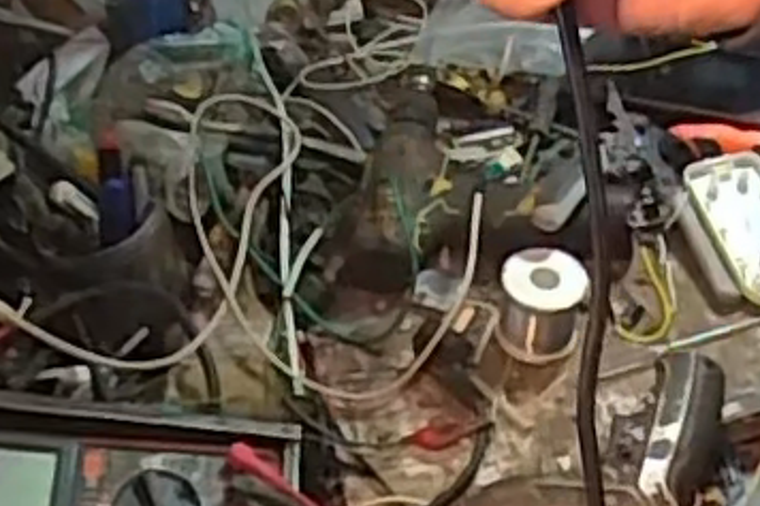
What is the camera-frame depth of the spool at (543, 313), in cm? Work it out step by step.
Opposite edges: (543, 247), (543, 364)
True size across the line of sight ≈ 7.4 cm
Size in the image = 364 − 247 = 117 px
Focal length ≈ 1200 px
Depth = focal length × true size / size in the image = 1200 × 7.4 / 117 = 75.9 cm
